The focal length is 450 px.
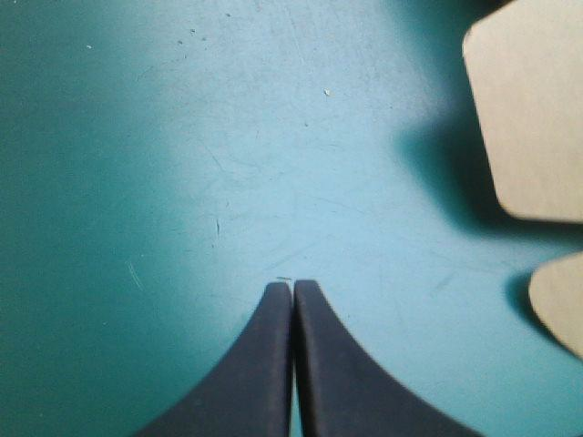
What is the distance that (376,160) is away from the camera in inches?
11.22

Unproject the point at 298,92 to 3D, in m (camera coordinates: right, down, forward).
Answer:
(0.007, -0.068, 0.296)

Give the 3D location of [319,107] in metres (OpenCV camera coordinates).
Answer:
(0.020, -0.058, 0.293)

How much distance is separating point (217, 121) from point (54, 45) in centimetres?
11.4

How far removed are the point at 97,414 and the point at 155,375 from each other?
0.031 metres

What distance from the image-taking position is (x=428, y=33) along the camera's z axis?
32.3 cm

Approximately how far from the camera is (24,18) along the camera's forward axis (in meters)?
0.291

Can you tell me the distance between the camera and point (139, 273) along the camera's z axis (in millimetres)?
247

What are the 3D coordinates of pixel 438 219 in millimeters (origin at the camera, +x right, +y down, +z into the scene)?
(92, 15, 276)

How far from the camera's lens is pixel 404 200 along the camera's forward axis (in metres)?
0.277

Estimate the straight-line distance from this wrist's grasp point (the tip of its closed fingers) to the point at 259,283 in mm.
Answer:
134

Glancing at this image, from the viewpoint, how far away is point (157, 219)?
25.8cm

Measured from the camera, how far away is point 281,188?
0.890 ft

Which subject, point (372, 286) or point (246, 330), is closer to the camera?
point (246, 330)

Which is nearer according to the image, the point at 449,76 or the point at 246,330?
the point at 246,330

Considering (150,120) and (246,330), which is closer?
(246,330)

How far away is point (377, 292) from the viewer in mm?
257

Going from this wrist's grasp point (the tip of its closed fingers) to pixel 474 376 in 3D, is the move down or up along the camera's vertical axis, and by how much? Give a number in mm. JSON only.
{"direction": "down", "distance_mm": 66}

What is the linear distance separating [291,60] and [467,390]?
0.738 feet

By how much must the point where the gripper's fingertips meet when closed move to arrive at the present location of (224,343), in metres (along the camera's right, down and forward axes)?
(-0.035, 0.047, 0.119)

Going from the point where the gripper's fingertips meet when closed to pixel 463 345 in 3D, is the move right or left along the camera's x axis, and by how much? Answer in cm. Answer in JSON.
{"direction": "right", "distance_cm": 9.5}

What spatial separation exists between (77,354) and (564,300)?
0.822 feet

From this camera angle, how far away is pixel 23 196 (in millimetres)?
255

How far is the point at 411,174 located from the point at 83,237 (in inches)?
7.75

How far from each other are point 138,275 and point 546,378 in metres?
0.228
